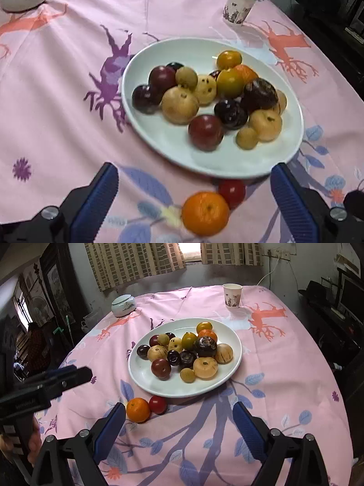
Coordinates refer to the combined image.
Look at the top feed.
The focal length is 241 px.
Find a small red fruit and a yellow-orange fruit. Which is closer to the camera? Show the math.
Small red fruit: at (231, 192), depth ≈ 22.6 cm
Yellow-orange fruit: at (229, 58), depth ≈ 37.4 cm
Depths: 22.6 < 37.4
Closer to the camera: small red fruit
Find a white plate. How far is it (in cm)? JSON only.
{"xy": [163, 135], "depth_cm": 27.8}
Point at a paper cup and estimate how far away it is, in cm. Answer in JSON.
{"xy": [240, 5], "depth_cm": 50.8}
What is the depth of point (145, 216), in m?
0.211
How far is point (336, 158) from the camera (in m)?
0.319
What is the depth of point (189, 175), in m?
0.255
